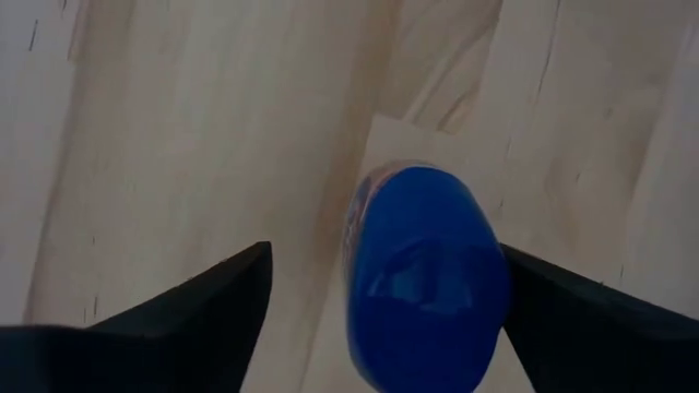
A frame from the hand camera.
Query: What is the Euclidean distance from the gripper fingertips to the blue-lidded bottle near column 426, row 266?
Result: 24 millimetres
